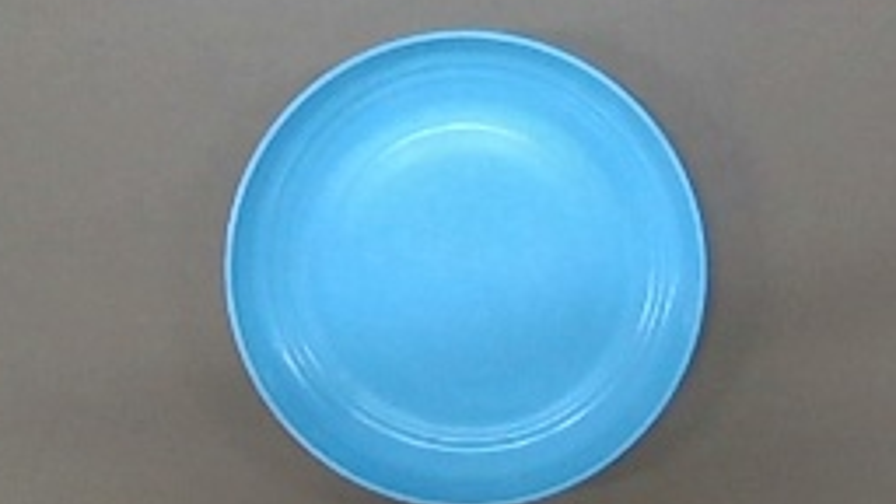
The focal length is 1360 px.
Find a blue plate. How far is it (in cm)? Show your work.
Position in the image: (463, 239)
Edges: (297, 101), (636, 440)
Apparent span = sqrt((636 - 297)^2 + (440 - 101)^2) = 479 px
True span: about 19.7 cm
Distance = focal length * true span / apparent span = 1360 * 19.7 / 479 = 55.9 cm
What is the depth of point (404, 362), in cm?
57.2
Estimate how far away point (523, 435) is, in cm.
56.6
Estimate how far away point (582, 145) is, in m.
0.568
